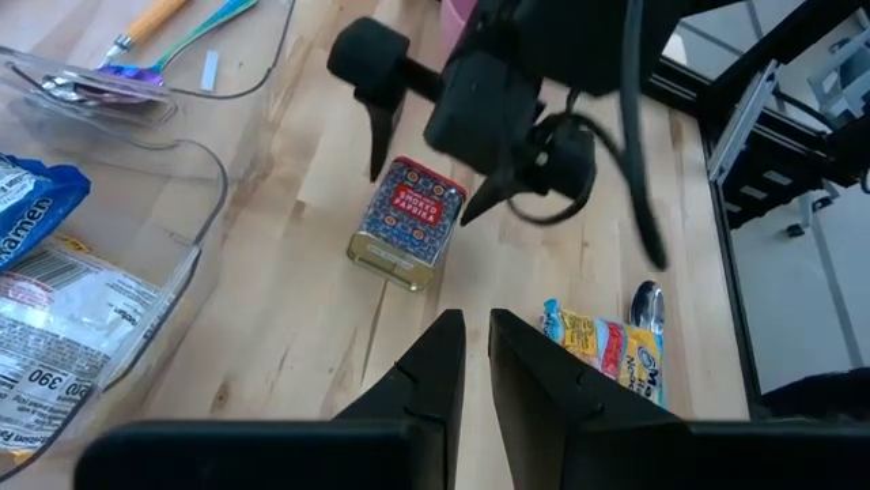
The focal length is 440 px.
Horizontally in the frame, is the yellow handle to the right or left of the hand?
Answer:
Left
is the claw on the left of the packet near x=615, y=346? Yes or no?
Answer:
Yes
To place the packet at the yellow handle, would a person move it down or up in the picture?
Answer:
Up
